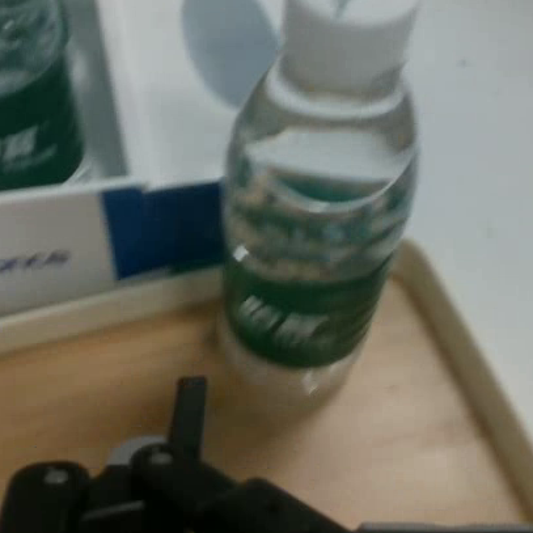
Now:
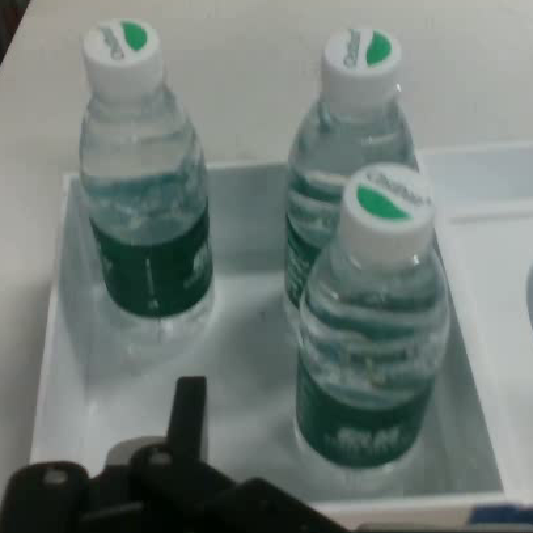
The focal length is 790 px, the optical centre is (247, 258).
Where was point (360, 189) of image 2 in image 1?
out of view
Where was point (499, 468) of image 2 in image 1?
[129, 156]
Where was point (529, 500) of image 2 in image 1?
[156, 183]
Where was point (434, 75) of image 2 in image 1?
out of view
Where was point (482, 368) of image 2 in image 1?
[126, 72]
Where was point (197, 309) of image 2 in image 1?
out of view
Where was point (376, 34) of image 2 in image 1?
out of view
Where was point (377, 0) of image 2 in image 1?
out of view
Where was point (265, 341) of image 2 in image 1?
out of view
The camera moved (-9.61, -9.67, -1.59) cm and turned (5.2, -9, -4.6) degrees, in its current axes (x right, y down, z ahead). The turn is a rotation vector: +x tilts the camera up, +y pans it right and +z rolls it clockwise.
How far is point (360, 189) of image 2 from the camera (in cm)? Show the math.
Same point in image 1: out of view, so can't triangulate
Estimated depth ≈ 26.9 cm
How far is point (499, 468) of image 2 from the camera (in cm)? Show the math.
Same point in image 1: (129, 156)
Lens distortion: small
Without the rotation = (129, 156) rotated by (-5.2, 9, 4.6) degrees = (260, 225)
Shift in y = 225 - 468 = -243 px
Pixels from centre = 225 - 258 = -33 px
Depth = (focal length · move down - pixels from centre · move ahead) / shift = (790 · (-9.67) - (-33) · (-1.59)) / (-243) = (-7639.3 - 52.47) / (-243) = -7691.77 / (-243) = 31.7 cm
